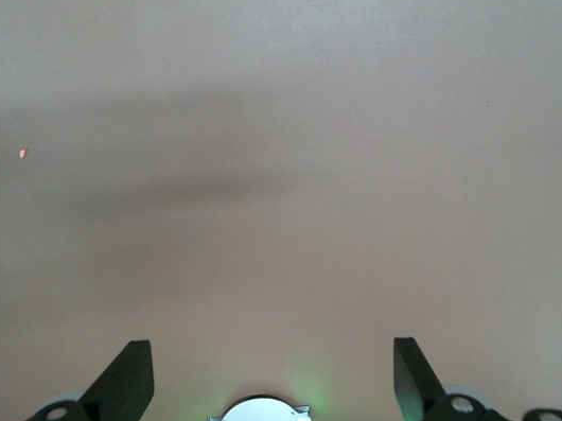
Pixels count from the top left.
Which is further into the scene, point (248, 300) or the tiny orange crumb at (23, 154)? Point (248, 300).
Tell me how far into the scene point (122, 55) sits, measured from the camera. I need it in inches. 20.8 inches.
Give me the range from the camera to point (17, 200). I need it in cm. 59.7 centimetres.
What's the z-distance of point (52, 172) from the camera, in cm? 58.3 centimetres.
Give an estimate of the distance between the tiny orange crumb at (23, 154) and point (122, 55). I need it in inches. 7.7 inches.
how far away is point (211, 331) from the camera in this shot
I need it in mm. 703 millimetres.
